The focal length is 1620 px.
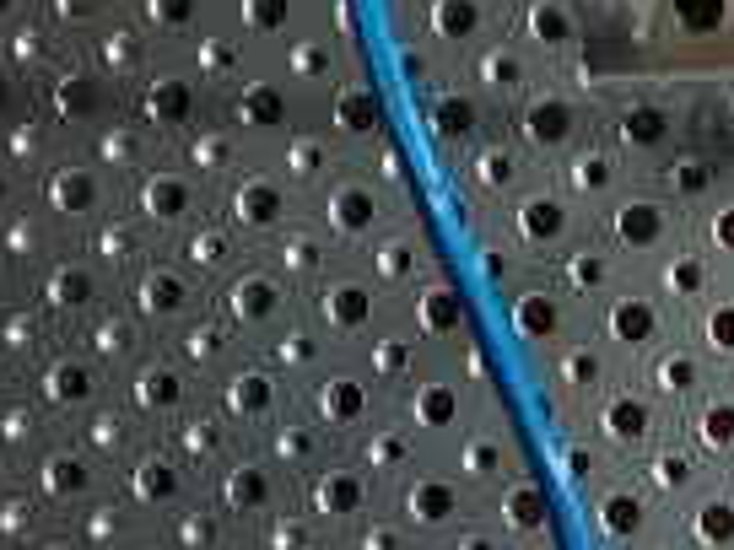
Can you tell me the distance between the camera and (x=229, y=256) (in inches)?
13.57

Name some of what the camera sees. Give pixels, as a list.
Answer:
- blue cable [450, 250]

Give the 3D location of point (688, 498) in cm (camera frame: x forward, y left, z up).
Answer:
(32.0, -6.4, -4.5)

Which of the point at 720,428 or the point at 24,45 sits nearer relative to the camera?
the point at 720,428

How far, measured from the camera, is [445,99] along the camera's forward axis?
33.4 centimetres

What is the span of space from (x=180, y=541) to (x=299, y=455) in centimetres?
3.2

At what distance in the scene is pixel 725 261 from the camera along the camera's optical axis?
1.045 ft

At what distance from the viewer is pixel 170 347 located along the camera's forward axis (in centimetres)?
35.0

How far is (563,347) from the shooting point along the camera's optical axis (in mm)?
326

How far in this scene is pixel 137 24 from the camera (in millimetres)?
351

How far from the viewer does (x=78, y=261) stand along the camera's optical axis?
1.160 ft

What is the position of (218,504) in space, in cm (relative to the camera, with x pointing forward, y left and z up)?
(34.8, 3.1, -4.8)

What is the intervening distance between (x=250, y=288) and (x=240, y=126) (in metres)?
0.033

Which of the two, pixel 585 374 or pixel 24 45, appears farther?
pixel 24 45

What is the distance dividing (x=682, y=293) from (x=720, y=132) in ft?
0.111

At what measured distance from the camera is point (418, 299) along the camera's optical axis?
334 millimetres

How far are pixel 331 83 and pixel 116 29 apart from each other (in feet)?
0.154
